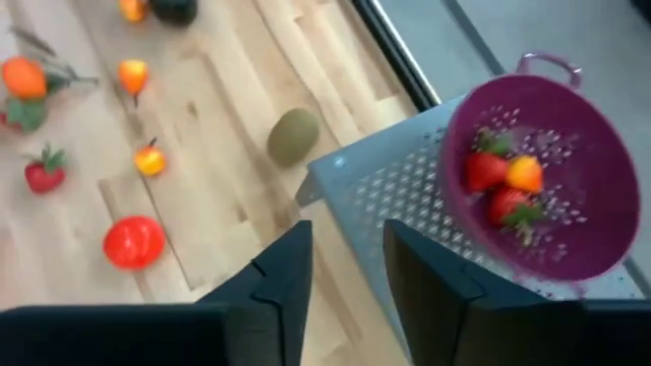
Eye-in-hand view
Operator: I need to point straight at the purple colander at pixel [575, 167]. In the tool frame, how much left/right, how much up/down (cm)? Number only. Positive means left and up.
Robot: [-20.0, -3.1]
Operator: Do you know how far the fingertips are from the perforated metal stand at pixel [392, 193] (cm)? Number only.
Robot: 17.5
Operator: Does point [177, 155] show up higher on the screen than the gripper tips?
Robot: yes
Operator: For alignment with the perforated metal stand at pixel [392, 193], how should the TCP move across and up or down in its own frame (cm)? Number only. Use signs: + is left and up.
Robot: [-4.6, -5.2]
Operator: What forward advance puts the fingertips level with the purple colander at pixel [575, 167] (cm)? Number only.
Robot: 16.7
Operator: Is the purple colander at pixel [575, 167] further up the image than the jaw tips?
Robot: yes
